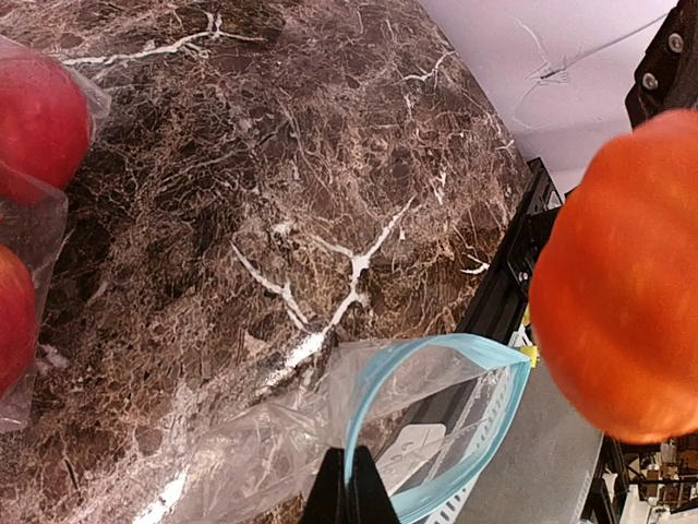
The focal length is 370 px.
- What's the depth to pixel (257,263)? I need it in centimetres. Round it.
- About 23 cm.
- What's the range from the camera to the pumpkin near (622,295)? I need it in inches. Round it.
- About 2 in.
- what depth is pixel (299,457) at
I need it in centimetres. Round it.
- About 21 cm.
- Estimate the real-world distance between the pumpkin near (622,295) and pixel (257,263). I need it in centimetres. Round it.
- About 21 cm.
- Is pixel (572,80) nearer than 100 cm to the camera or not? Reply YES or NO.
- YES.
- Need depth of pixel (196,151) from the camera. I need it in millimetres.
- About 222 mm.
